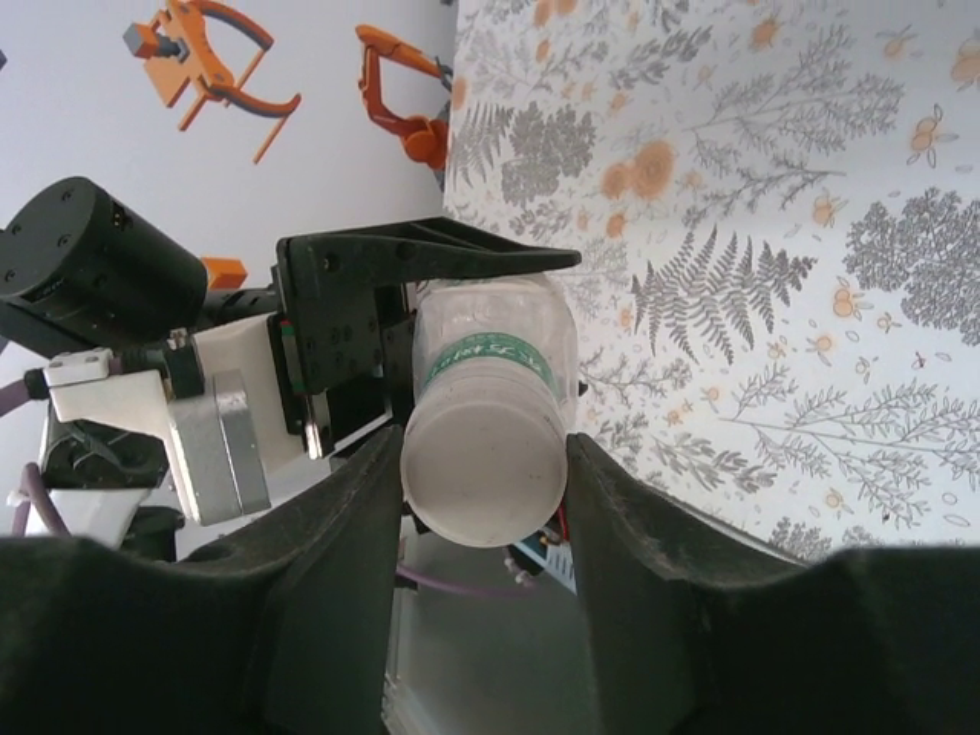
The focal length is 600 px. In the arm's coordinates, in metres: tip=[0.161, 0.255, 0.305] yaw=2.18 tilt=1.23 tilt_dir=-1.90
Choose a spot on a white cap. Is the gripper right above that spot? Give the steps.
White cap: pixel (484, 463)
Spot straight below the gripper: (485, 442)
Error right in the image: about 0.010 m
Error up in the image: about -0.003 m
Image right, in the arm's axes = (cos(yaw), sin(yaw)) = (cos(2.18), sin(2.18)) = (-0.572, 0.820)
Image up, in the arm's axes = (-sin(yaw), cos(yaw)) = (-0.820, -0.572)
Move = error right * image right + error up * image up = 0.010 * (-0.572, 0.820) + (-0.003) * (-0.820, -0.572) = (-0.003, 0.010) m
New position = tip + move = (0.161, 0.255) + (-0.003, 0.010) = (0.158, 0.265) m
Length of the move = sqrt((-0.003)^2 + 0.010^2) = 0.010 m
Lined up (within 0.02 m)? 0.010 < 0.02, so yes
